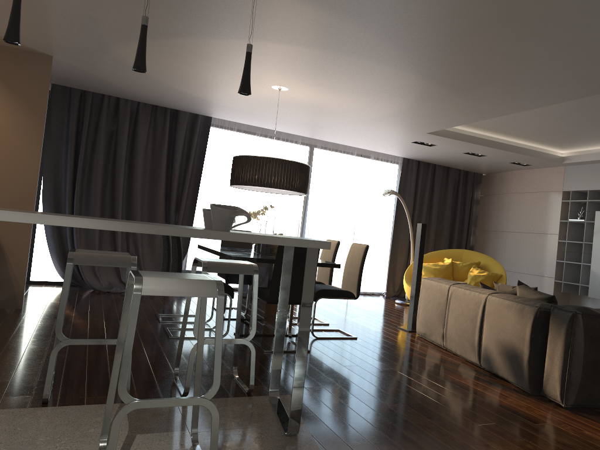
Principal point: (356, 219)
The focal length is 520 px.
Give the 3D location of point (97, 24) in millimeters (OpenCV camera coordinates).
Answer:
(-2060, -1551, 4101)

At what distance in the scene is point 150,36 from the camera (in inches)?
167

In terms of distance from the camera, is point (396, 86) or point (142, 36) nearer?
point (142, 36)

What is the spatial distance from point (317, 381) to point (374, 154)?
6.24 metres

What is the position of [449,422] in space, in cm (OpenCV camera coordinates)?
(55, 120, 307)

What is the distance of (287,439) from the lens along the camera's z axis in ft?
8.43

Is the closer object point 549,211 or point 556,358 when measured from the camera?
point 556,358

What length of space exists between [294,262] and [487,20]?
239 centimetres

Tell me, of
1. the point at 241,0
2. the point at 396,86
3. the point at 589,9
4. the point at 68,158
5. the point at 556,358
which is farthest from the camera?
the point at 68,158

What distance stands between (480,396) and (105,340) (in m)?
2.47

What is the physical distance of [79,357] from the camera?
361 centimetres

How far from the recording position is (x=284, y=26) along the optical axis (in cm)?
374

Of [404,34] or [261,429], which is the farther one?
[404,34]

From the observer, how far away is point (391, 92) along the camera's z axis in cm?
515

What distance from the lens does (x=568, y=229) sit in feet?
26.5

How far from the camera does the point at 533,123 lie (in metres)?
6.54

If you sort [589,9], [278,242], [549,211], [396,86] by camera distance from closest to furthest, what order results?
[278,242]
[589,9]
[396,86]
[549,211]

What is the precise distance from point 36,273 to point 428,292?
5.03 m

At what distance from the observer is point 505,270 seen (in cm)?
919

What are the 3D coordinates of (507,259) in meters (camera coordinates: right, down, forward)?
(2.68, 0.70, 9.19)

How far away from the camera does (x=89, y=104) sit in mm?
6643

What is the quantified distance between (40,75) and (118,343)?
13.1 ft

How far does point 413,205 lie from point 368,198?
0.88 meters
